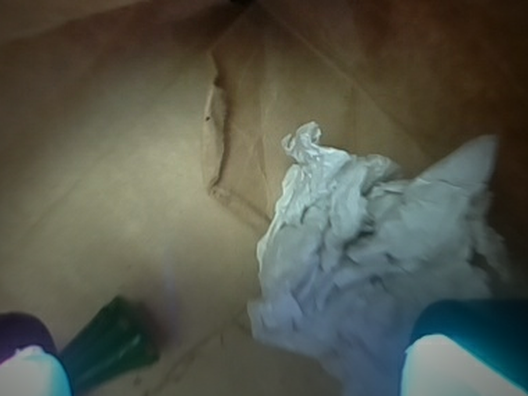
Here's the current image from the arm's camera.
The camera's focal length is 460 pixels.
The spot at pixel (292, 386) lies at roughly 136 millimeters from the camera.
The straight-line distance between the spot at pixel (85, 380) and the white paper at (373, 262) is 78 millimeters.
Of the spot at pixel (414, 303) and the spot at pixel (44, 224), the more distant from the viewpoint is the spot at pixel (44, 224).
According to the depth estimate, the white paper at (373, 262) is 95 millimeters from the camera.
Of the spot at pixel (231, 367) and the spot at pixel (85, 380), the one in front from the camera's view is the spot at pixel (85, 380).
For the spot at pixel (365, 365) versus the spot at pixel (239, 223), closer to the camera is the spot at pixel (365, 365).
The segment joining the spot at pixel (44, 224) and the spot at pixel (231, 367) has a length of 69 millimeters.
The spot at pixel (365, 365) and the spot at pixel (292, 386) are 48 millimeters apart.
